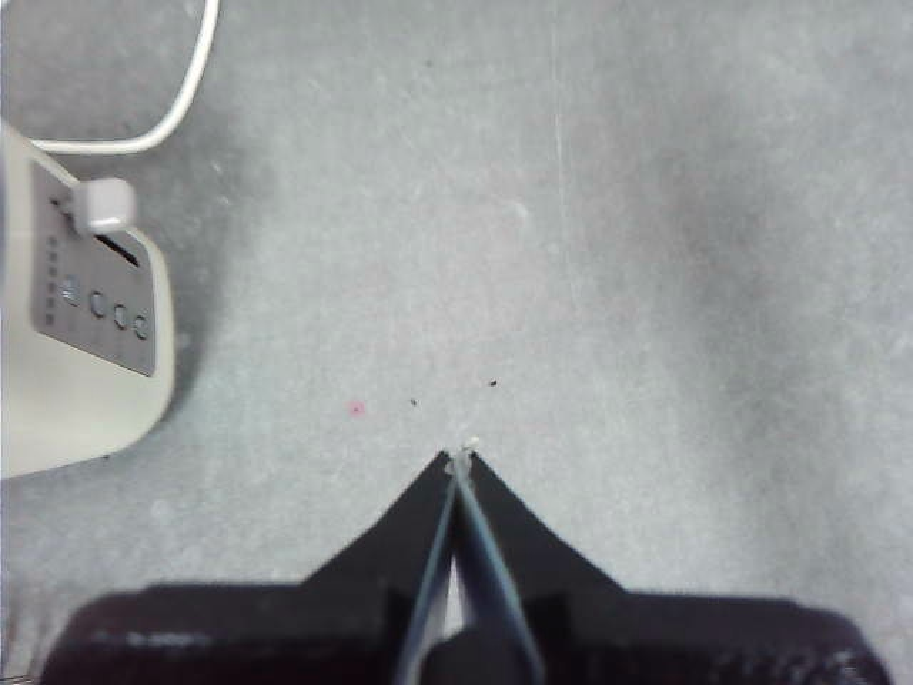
1. How far do I need to slide sideways to line up with the lever knob at (100, 204)?
Left 171 millimeters
2. What vertical jog, in the gripper frame, puts the fingertips in line with the lever knob at (100, 204)?
Up 22 millimeters
